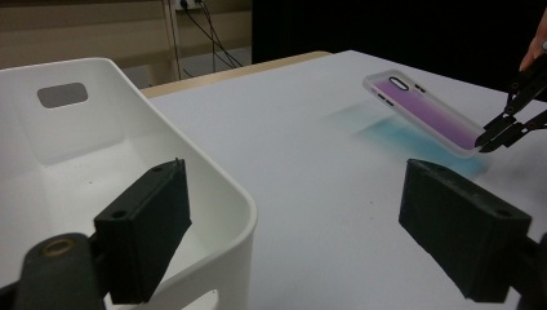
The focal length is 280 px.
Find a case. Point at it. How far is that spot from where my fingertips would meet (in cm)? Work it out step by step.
Where the fingertips would meet: at (296, 172), depth ~ 11.4 cm
Case: at (426, 113), depth ~ 32.4 cm
Ahead = object depth - fingertip depth = 32.4 - 11.4 = 21.0 cm
Right of the fingertips ~ 16.9 cm
Down from the fingertips ~ -5.5 cm
Distance = sqrt(ahead**2 + right**2 + down**2) = sqrt(21.0**2 + 16.9**2 + (-5.5)**2) = 27.5 cm
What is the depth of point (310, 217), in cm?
24.7
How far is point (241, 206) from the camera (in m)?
0.134
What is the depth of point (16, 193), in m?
0.242
